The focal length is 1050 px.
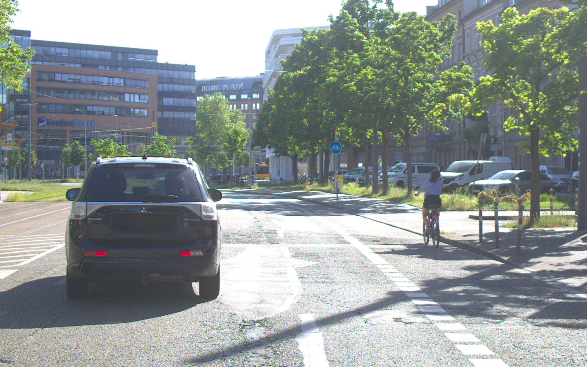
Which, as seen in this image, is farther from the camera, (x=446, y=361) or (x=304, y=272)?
(x=304, y=272)

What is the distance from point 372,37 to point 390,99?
6.78 metres

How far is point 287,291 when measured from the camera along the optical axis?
44.4 ft

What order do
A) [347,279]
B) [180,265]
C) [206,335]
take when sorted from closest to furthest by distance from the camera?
[206,335] < [180,265] < [347,279]

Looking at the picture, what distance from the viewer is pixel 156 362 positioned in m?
8.32

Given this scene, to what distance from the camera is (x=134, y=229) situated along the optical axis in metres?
11.2

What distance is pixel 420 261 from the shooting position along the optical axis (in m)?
18.5

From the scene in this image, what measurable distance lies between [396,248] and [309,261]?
417cm

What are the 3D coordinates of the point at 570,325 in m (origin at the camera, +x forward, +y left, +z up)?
(10.53, -2.81, -1.46)

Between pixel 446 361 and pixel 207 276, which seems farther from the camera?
pixel 207 276

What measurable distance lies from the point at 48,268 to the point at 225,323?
6.48m

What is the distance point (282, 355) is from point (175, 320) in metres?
2.21

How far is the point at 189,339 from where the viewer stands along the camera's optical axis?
9.51m

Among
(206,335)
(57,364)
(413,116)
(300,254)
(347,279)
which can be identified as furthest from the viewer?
(413,116)

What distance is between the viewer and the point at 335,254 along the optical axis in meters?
19.9

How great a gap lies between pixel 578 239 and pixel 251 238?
7350 mm

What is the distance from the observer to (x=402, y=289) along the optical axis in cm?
1383

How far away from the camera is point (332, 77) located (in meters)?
54.3

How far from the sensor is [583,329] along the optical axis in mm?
10407

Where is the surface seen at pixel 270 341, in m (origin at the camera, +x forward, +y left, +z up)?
(9.44, 0.19, -1.45)

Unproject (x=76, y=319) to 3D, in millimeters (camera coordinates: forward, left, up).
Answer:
(10722, 2202, -1418)

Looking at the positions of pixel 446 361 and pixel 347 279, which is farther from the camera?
pixel 347 279

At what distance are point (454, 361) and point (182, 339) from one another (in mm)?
2551
